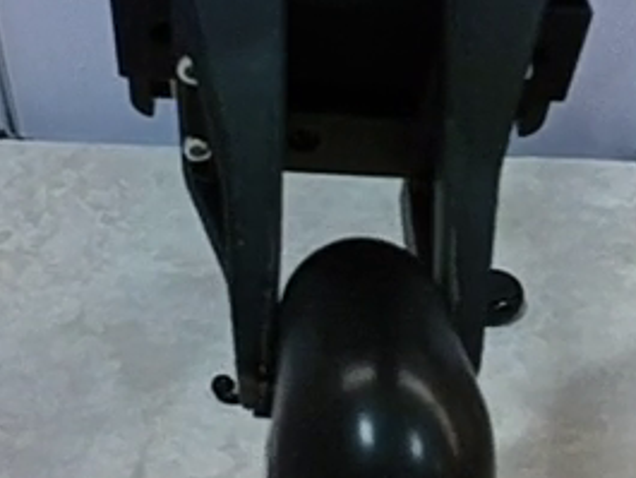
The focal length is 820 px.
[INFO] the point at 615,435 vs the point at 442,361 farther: point at 615,435
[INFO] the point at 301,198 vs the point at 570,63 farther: point at 301,198
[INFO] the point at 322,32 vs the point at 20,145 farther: point at 20,145
